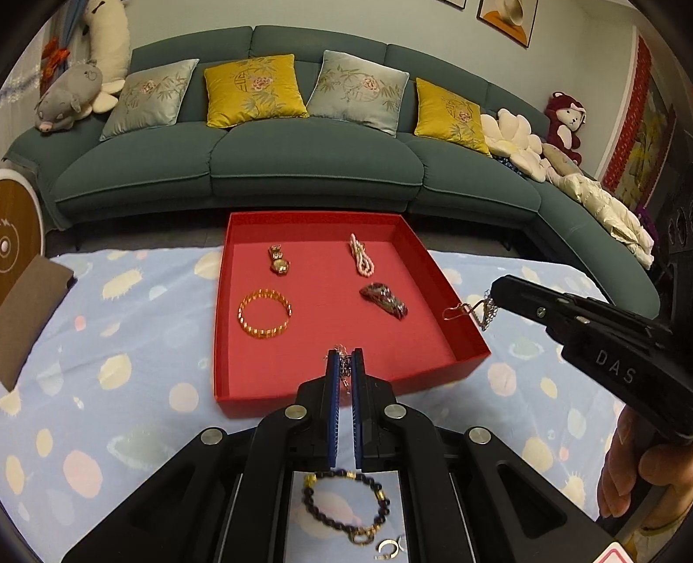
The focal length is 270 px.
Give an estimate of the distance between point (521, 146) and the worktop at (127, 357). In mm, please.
About 1878 millimetres
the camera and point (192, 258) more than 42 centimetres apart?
Nope
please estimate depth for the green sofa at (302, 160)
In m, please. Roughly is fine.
About 0.75 metres
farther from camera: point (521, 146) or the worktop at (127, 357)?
Point (521, 146)
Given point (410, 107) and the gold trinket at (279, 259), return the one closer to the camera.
The gold trinket at (279, 259)
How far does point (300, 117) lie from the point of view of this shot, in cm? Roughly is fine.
About 97 centimetres
